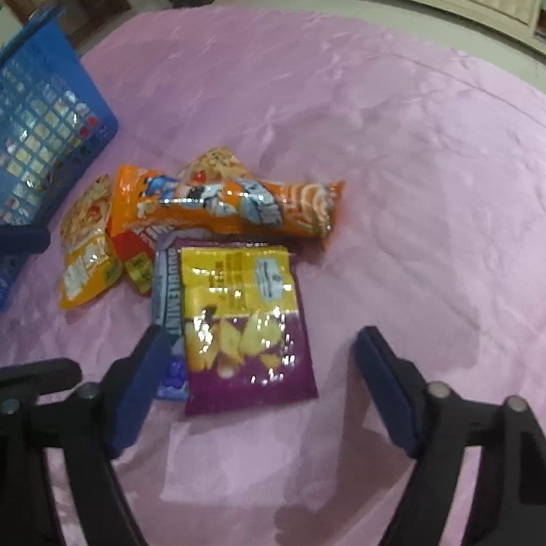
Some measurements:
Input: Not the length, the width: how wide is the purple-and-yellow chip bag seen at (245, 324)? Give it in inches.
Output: About 2.1 inches across.
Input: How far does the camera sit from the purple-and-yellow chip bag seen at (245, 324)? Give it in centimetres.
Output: Somewhere near 12.9 centimetres.
